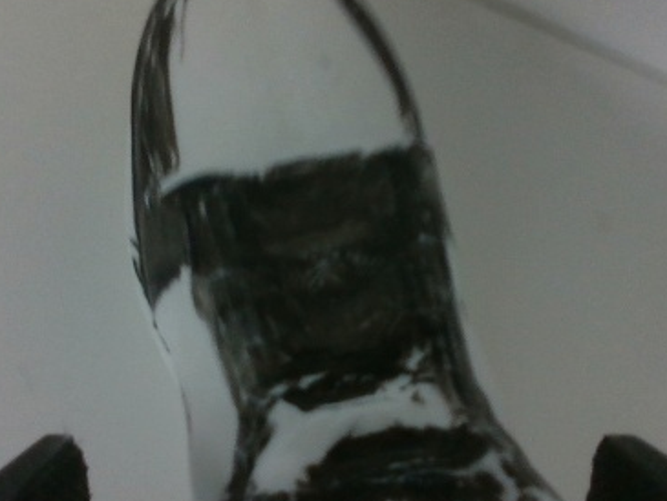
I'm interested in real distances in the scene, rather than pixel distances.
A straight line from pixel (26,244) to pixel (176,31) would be 6.0 cm long.
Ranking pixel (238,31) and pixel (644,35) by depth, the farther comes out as pixel (644,35).
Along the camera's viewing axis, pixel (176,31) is 14.4 cm out.
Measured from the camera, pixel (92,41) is 17.9 cm away.
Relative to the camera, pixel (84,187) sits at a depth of 17.7 cm.
